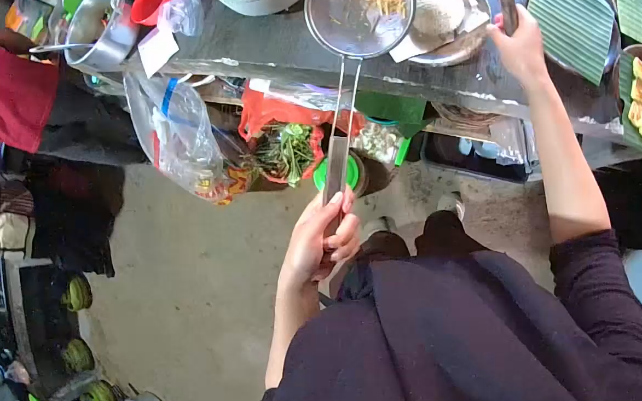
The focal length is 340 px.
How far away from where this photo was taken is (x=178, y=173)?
107.3 cm

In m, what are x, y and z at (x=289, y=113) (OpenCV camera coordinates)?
(-0.099, -0.255, 0.974)

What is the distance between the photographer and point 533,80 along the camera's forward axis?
31.6 cm

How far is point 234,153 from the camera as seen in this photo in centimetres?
125.8

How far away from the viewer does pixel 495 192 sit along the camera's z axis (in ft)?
4.25

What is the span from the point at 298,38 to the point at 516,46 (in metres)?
0.34

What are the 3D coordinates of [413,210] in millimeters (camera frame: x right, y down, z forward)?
(382, 43, 1357)

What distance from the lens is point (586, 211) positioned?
293 millimetres

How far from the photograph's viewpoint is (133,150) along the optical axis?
1.36 meters

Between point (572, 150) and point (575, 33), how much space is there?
24.1 centimetres

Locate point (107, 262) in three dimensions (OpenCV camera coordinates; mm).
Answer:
(-1376, 415, 1792)

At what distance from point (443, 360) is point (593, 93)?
1.566 ft

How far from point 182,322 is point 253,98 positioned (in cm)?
135.3

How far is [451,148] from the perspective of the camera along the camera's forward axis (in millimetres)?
1237

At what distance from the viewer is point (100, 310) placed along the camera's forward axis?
1.86 metres

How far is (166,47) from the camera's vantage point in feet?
1.87
